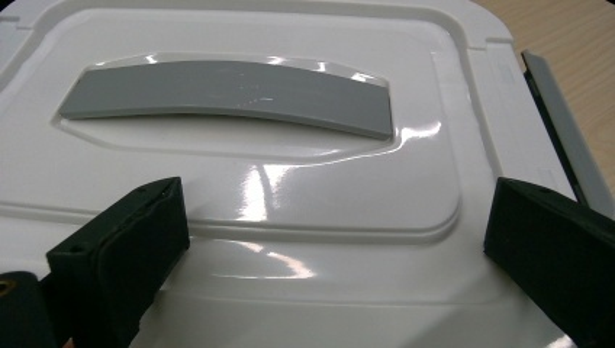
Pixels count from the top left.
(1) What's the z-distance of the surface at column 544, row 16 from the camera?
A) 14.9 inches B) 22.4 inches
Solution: A
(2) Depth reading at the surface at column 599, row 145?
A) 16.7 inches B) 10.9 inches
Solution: B
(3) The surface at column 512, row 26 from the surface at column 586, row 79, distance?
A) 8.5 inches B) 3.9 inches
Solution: B
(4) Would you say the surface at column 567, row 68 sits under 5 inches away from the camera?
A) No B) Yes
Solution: A
